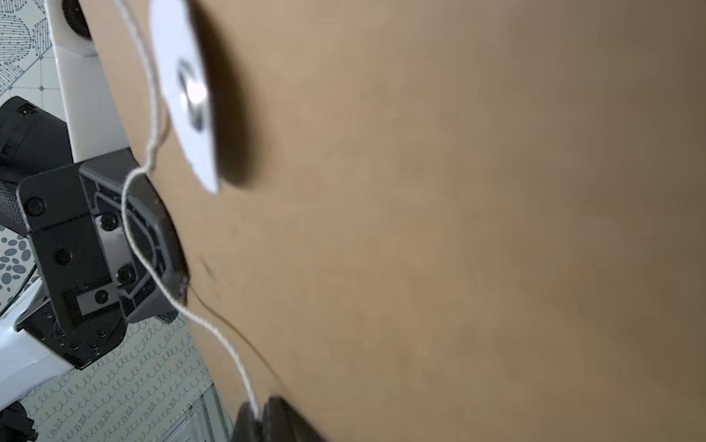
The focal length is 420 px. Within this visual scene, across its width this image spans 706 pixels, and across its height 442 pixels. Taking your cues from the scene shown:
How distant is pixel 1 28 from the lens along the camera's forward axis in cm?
45.1

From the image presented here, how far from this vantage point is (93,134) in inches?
6.64

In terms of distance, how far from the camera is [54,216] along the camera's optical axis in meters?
0.149

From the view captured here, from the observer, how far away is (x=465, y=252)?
0.131 ft

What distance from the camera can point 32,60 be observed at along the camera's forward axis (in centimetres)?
48.1

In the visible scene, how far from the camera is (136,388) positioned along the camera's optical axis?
72.7 cm

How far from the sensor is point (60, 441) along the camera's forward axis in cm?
68.9

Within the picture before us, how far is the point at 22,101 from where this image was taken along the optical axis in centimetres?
20.2

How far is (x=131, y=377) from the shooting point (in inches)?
28.17

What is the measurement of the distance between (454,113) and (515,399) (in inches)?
1.00

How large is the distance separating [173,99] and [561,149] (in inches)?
2.07

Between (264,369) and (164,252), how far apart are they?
4.2cm

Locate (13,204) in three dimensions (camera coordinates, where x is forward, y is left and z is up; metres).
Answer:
(0.206, 0.197, 0.008)

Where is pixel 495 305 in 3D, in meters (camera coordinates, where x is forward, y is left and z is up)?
(0.041, -0.012, -0.007)

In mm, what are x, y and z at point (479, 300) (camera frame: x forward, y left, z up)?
(42, -10, -6)

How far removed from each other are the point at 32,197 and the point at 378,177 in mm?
165

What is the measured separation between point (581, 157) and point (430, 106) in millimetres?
10

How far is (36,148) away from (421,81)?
25.3 centimetres
